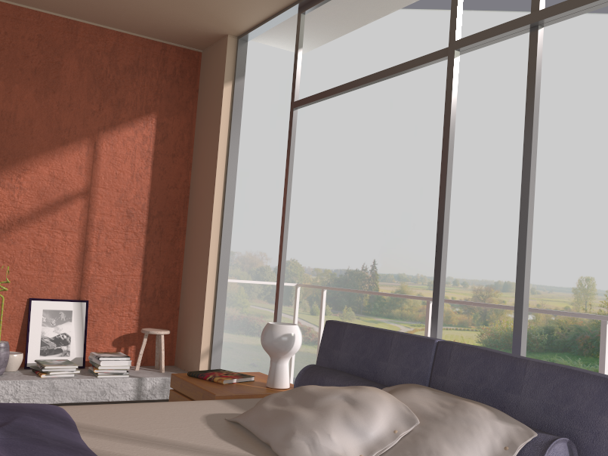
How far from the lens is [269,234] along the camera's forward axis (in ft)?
74.9

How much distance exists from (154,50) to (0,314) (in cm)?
257

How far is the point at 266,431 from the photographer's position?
2.34 metres

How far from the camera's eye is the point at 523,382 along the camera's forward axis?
2286 millimetres

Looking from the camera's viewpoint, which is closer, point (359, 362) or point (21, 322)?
point (359, 362)

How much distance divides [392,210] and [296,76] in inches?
694

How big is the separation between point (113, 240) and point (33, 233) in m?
0.64

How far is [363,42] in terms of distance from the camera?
75.0 ft

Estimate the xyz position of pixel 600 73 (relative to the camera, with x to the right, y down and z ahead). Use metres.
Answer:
(9.67, -5.03, 21.59)

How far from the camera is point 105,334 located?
5725 mm

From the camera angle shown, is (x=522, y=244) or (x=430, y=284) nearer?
(x=522, y=244)

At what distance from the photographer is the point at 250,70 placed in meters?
23.4

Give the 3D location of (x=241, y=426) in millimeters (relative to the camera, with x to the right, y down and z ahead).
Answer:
(-245, 780, 2632)

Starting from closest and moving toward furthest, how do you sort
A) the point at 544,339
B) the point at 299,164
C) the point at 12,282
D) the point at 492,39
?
the point at 492,39
the point at 12,282
the point at 544,339
the point at 299,164

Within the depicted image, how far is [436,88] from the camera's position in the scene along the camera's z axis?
22.4 m

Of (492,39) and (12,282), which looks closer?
(492,39)

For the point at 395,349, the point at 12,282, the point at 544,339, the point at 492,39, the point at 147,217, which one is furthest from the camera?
the point at 544,339

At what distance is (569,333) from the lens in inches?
832

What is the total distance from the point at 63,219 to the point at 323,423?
3.97m

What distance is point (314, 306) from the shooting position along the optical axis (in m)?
22.4

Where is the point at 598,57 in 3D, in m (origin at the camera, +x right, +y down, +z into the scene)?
(9.62, -5.59, 21.64)

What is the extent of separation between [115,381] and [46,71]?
257 cm

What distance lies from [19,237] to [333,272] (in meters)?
17.4
